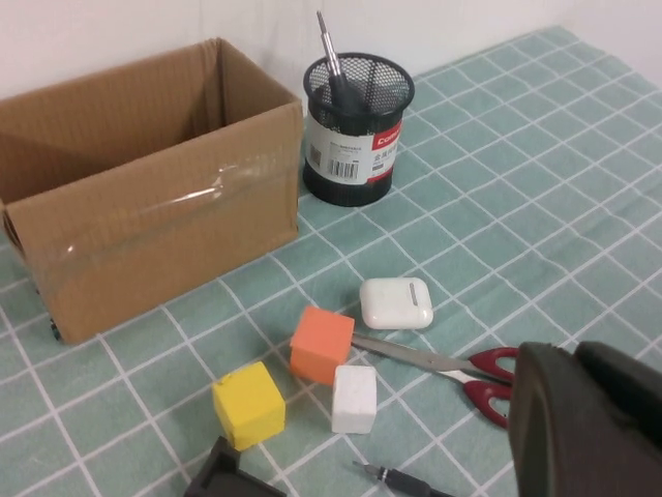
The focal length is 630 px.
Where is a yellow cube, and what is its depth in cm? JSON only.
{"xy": [249, 404], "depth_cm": 38.8}
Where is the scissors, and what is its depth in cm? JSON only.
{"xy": [479, 390], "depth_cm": 43.8}
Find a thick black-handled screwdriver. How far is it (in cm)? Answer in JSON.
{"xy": [396, 480], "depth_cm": 39.3}
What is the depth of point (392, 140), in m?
0.526
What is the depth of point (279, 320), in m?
0.475
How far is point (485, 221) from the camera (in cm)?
55.9
